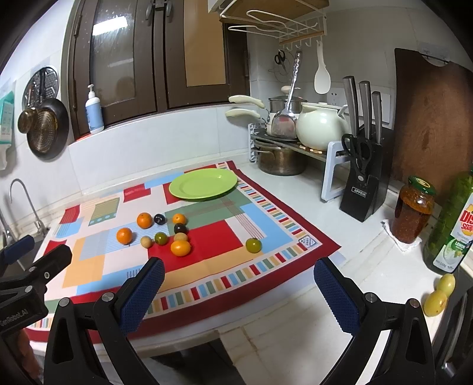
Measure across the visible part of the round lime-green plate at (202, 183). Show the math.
Actual span ≈ 21.9 cm
Edge pixels: (169, 190), (236, 177)
Apparent span = √((236 - 169)² + (190 - 177)²) = 68 px
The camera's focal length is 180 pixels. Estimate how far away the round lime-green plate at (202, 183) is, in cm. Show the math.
Depth = focal length · actual span / apparent span = 180 · 21.9 / 68 = 58.0 cm
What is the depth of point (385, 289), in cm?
21.5
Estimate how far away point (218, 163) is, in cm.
70.4
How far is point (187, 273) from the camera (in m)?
0.292
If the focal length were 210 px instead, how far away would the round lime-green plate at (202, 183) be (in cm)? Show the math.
Depth = focal length · actual span / apparent span = 210 · 21.9 / 68 = 67.6 cm
